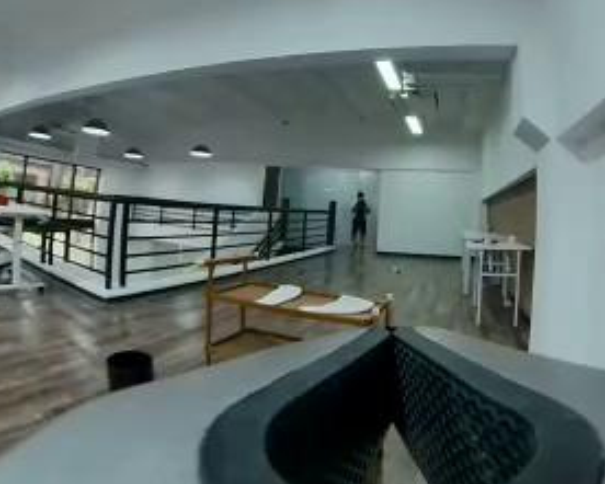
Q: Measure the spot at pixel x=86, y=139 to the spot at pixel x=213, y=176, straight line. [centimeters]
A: 281 cm
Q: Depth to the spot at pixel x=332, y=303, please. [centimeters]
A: 122 cm
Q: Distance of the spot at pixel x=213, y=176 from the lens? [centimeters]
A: 615 cm
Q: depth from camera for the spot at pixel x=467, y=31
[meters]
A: 1.62 m
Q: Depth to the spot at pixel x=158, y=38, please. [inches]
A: 110 in
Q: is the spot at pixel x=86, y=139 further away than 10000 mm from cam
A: no
